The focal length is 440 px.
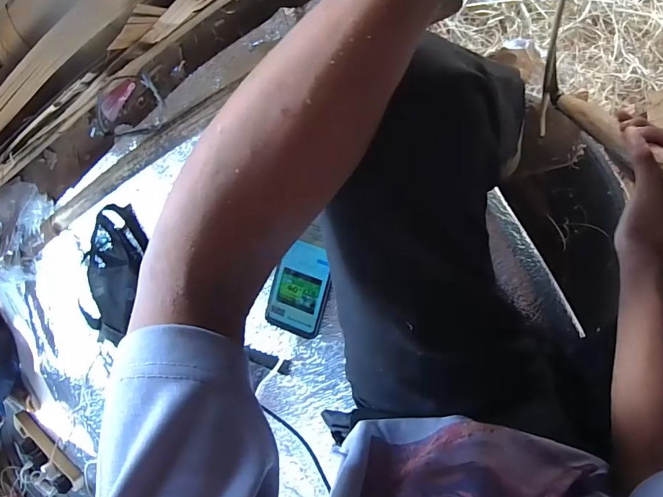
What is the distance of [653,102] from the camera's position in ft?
2.278

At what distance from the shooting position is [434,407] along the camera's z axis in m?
0.377

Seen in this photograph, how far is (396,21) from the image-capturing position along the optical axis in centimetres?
16.7

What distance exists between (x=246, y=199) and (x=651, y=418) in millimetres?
376

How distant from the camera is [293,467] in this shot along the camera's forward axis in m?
0.669

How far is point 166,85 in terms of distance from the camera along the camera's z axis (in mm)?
666

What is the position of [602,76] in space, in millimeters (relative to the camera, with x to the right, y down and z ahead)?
(634, -410, 855)

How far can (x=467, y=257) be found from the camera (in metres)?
0.253

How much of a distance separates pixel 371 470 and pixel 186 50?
652 mm

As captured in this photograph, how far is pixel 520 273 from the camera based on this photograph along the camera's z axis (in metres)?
0.515

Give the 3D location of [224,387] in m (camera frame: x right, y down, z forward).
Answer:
(-0.051, 0.063, 0.193)

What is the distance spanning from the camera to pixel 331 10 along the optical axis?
0.167 meters

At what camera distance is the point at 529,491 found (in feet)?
0.915

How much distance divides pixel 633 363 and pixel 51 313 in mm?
963

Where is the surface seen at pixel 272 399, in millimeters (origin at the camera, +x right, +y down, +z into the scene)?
(-97, 226, 639)
